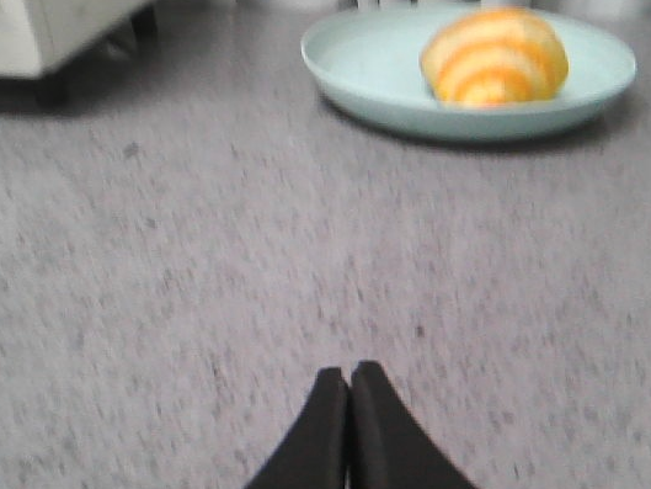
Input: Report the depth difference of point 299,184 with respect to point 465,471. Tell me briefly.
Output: By about 0.130 m.
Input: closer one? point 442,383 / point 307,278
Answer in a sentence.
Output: Point 442,383 is nearer the lens.
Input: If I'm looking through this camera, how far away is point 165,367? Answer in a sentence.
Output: The camera is 0.195 m from point 165,367.
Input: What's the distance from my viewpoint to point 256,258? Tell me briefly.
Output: 0.242 m, roughly.
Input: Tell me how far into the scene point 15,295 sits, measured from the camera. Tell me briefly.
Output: Maybe 0.225 m.
